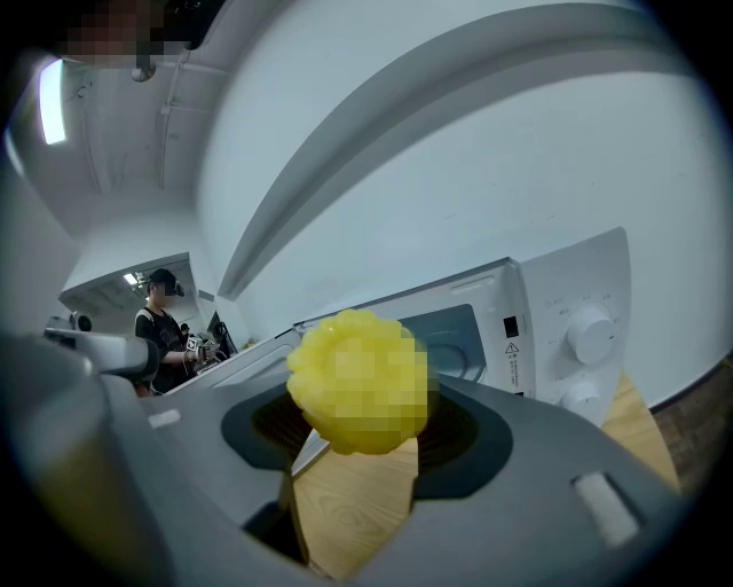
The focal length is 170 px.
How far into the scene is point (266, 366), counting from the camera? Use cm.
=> The camera is 25.6cm from point (266, 366).
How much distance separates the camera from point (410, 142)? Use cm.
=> 43.9cm, roughly.
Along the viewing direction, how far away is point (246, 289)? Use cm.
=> The camera is 149.5cm from point (246, 289).
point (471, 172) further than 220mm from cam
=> Yes
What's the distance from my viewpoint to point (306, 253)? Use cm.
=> I'd say 84.2cm.
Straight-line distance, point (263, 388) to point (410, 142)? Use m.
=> ~0.656m
